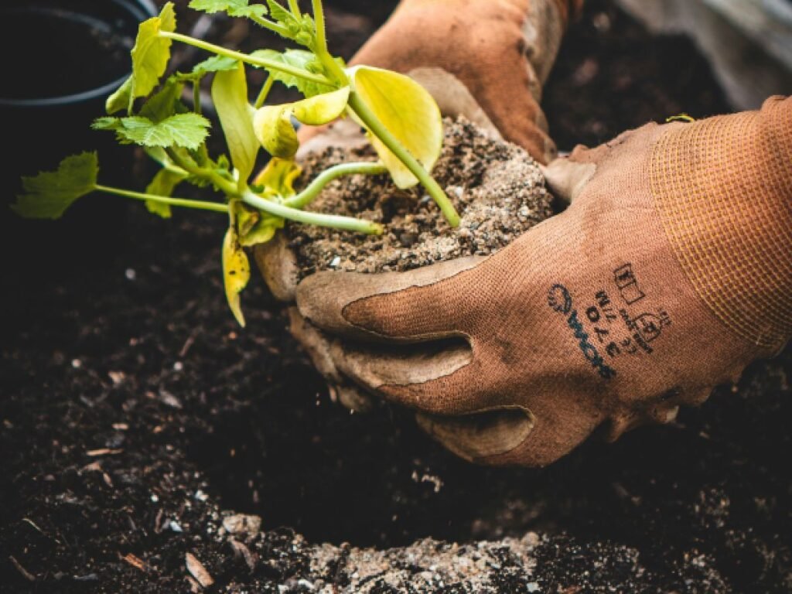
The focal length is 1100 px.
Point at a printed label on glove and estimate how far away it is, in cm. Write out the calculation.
Position in the image: (611, 319)
Opposite edges: (547, 303), (667, 326)
Size in the image = √((667 - 547)² + (326 - 303)²) = 122 px
Real size ≈ 4.7 cm
Distance from the camera = focal length × real size / size in the image = 1100 × 4.7 / 122 = 42.4 cm
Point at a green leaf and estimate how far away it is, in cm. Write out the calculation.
Position in the image: (235, 120)
Opposite edges: (227, 70), (246, 183)
Size in the image = √((246 - 227)² + (183 - 70)²) = 115 px
Real size ≈ 4.7 cm
Distance from the camera = focal length × real size / size in the image = 1100 × 4.7 / 115 = 45.0 cm
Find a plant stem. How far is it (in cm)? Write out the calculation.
Position in the image: (248, 58)
Opposite edges: (159, 32), (332, 83)
Size in the image = √((332 - 159)² + (83 - 32)²) = 180 px
Real size ≈ 6.8 cm
Distance from the camera = focal length × real size / size in the image = 1100 × 6.8 / 180 = 41.6 cm
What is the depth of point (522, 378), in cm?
43.2
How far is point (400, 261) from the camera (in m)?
0.455
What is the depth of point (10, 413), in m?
0.501
